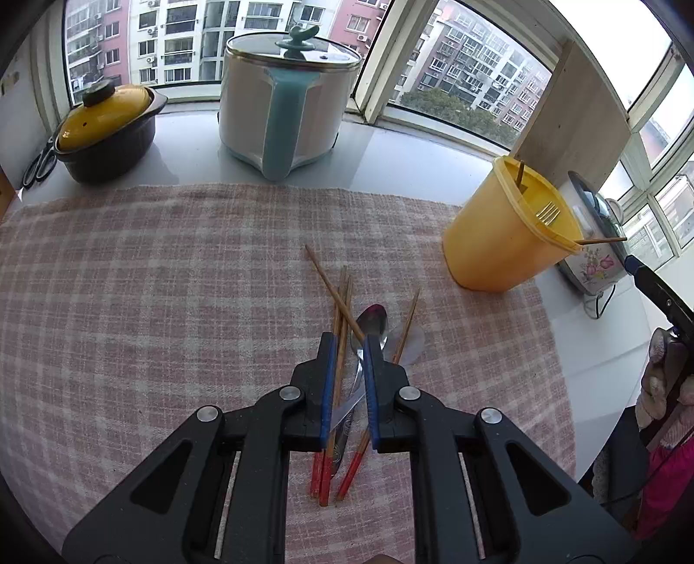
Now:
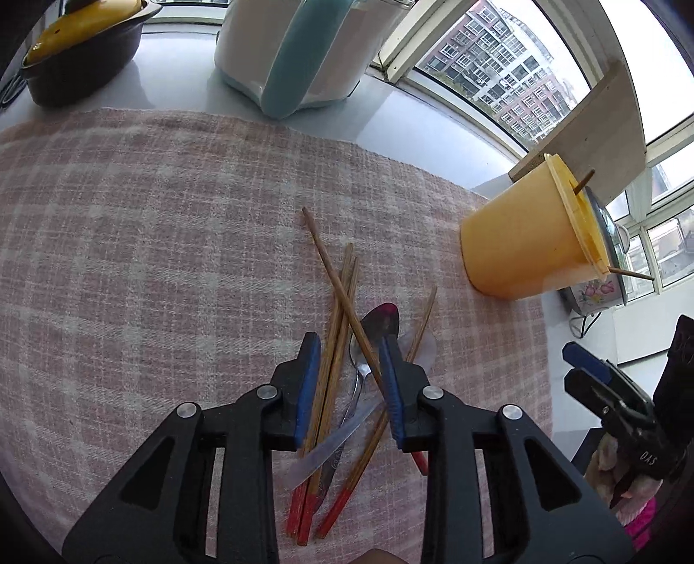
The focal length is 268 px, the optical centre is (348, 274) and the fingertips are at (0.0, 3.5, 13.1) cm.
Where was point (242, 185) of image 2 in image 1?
[259, 235]
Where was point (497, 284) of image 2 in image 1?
[479, 280]
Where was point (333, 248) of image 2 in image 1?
[331, 271]
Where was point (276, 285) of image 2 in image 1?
[292, 301]
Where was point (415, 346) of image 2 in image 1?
[403, 339]
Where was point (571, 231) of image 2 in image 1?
[518, 219]
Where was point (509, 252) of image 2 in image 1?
[480, 250]
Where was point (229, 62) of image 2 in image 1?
[232, 141]
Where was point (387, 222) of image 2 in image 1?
[374, 245]
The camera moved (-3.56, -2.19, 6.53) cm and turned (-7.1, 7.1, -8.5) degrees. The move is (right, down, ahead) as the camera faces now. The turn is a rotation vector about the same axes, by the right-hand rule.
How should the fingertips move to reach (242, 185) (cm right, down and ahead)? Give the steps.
In image 1: (259, 235)
Lens distortion: too large to triangulate
Depth by eye ≈ 17.9 cm
Right of the camera ≈ -7.8 cm
Down from the camera ≈ -6.5 cm
From the fingertips = (right, down, depth) - fingertips = (-7.8, -6.5, 17.9) - (0.0, 3.5, 13.1) = (-7.8, -10.0, 4.8) cm
Between the fingers? no
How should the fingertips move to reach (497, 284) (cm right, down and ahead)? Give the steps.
In image 1: (479, 280)
Lens distortion: too large to triangulate
Depth by eye ≈ 24.6 cm
Right of the camera ≈ 15.4 cm
Down from the camera ≈ 1.1 cm
From the fingertips = (right, down, depth) - fingertips = (15.4, 1.1, 24.6) - (0.0, 3.5, 13.1) = (15.4, -2.4, 11.5) cm
Between the fingers? no
